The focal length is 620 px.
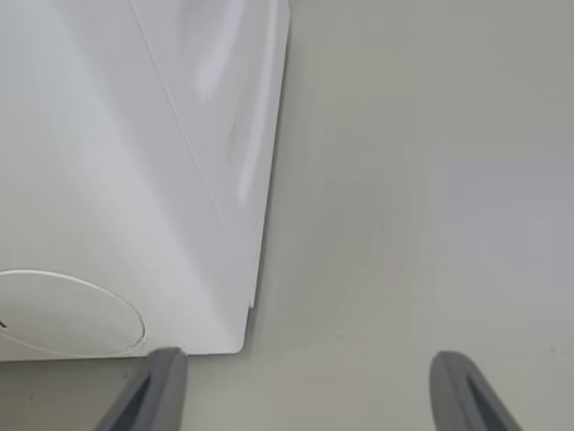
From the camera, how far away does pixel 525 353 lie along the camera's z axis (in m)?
0.391

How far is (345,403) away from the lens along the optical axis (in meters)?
0.393

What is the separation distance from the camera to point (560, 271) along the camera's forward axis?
42.7cm

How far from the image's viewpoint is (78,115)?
25.4 cm

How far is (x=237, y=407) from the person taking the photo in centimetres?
40.7

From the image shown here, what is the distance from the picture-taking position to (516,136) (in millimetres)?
526

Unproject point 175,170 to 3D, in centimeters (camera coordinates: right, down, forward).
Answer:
(-5.6, -2.2, 32.1)

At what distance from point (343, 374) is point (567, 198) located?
221 millimetres

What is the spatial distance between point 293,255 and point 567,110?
10.53 inches

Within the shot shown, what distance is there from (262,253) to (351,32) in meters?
0.301

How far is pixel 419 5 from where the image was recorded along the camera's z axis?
68.5 centimetres

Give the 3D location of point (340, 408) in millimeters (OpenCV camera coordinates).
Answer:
(35, 125, 391)

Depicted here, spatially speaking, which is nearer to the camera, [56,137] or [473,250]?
[56,137]

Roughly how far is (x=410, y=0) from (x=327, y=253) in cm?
35.3

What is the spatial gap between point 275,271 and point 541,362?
201mm

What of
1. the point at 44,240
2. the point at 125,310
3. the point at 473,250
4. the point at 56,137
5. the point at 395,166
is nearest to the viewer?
the point at 56,137

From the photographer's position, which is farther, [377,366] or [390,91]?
[390,91]

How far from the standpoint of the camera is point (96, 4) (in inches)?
9.92

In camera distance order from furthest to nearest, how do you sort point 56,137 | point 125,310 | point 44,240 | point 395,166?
point 395,166
point 125,310
point 44,240
point 56,137

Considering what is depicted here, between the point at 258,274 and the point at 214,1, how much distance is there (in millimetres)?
198

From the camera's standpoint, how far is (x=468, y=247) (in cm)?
45.7

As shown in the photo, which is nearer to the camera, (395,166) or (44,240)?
(44,240)

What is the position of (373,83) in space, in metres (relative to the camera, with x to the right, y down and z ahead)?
(0.085, -0.126, 0.614)
